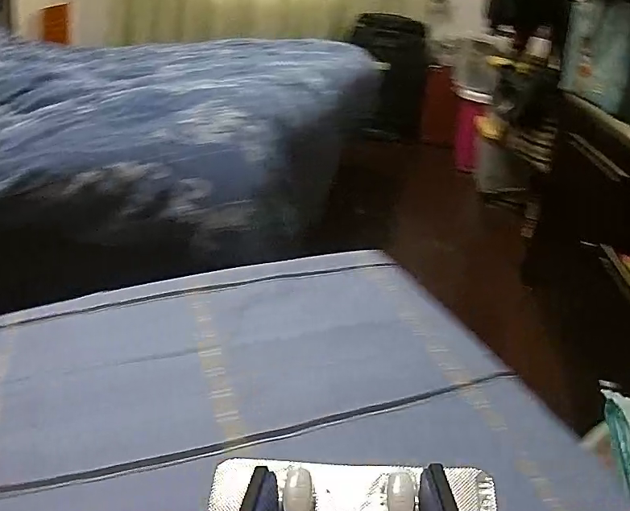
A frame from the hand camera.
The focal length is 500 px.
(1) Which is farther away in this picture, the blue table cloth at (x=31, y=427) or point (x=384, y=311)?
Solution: Point (x=384, y=311).
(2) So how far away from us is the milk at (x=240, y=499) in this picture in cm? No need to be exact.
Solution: Not visible.
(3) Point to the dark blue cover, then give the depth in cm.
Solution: (x=93, y=146), 57 cm
